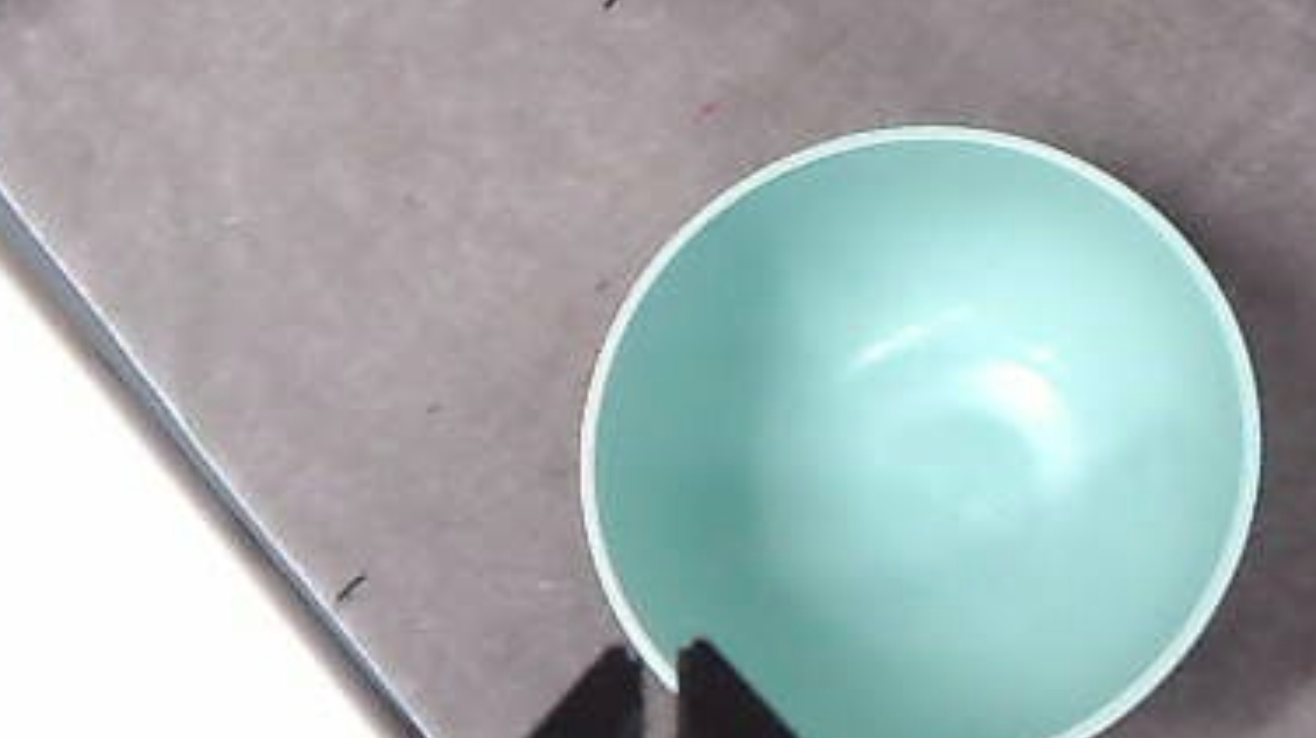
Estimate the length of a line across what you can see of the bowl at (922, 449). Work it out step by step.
Actual size ≈ 12.0 cm
Opposite edges: (632, 293), (1217, 608)
Apparent size = sqrt((1217 - 632)^2 + (608 - 293)^2) = 664 px
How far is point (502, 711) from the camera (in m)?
0.345
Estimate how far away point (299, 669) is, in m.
0.362
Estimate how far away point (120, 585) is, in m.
0.385
